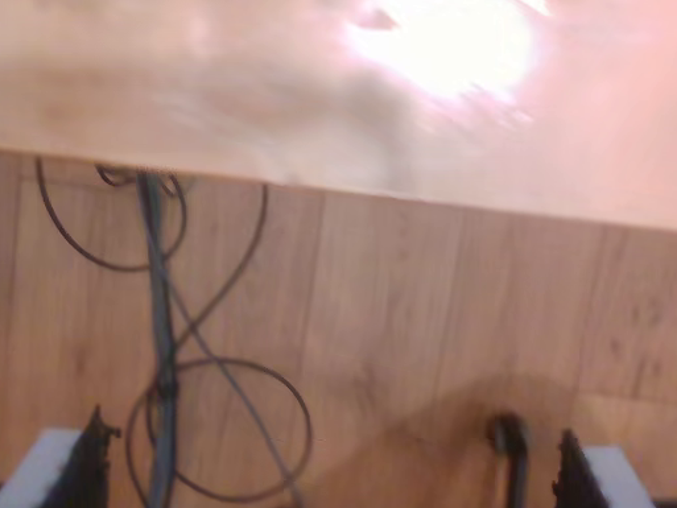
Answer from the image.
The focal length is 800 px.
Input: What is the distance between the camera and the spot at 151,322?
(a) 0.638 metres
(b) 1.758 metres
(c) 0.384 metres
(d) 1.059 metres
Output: d
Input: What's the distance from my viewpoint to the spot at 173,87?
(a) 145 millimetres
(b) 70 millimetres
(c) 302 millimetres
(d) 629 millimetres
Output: c
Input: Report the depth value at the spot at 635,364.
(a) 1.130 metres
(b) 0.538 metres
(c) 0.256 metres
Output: a
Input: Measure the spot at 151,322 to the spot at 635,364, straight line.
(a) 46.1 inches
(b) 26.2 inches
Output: b
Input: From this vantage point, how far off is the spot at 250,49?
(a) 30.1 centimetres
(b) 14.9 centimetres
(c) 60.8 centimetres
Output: a
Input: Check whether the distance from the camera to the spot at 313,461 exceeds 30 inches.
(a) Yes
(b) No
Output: a
